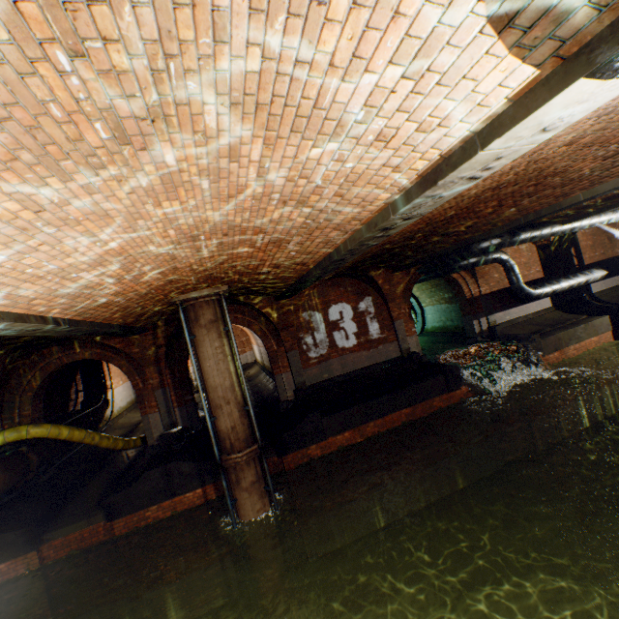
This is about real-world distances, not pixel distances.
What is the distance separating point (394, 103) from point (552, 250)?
18.9 m

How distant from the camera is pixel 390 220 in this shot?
3.56 m

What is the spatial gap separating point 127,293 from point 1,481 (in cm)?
695

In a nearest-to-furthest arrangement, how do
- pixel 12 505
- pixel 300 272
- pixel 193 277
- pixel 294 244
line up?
pixel 294 244
pixel 193 277
pixel 300 272
pixel 12 505

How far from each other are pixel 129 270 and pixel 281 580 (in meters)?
8.57

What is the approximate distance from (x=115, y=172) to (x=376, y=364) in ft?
41.4

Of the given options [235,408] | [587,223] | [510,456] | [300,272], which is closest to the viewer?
[300,272]

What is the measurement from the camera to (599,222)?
11.9 m

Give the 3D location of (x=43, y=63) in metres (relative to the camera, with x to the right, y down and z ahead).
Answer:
(-1.12, -1.03, 1.30)

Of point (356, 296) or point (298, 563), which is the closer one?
point (298, 563)

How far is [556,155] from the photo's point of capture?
436 cm

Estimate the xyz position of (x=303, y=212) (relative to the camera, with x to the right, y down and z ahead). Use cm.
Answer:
(-7, -112, 357)

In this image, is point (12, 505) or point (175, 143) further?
point (12, 505)

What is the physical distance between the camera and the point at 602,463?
11.9 meters

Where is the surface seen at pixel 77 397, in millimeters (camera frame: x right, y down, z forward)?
(-10648, 4023, 14227)

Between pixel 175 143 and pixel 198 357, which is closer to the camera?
pixel 175 143

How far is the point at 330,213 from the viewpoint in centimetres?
364

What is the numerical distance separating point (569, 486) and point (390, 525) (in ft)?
22.3

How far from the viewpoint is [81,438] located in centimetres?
995

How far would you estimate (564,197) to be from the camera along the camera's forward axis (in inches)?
243

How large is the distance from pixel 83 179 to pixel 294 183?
162cm

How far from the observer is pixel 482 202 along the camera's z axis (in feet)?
20.0

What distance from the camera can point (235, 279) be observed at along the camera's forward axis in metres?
7.34
